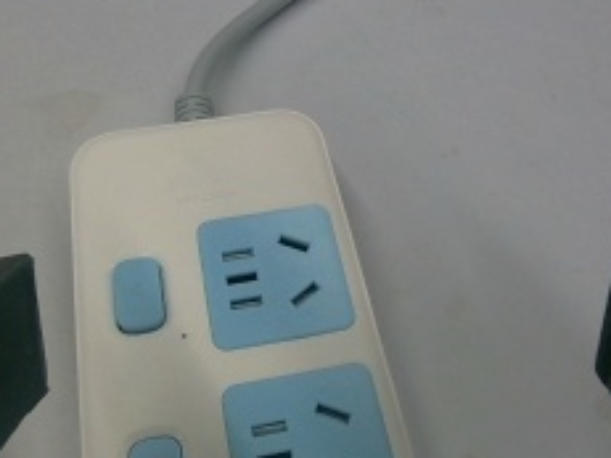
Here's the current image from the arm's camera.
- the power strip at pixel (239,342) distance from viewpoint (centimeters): 13.1
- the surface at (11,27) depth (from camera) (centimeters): 20.7
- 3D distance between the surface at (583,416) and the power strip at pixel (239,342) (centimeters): 9.7
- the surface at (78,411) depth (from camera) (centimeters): 14.9
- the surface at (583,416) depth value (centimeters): 15.9
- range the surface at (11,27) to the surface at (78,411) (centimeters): 14.5
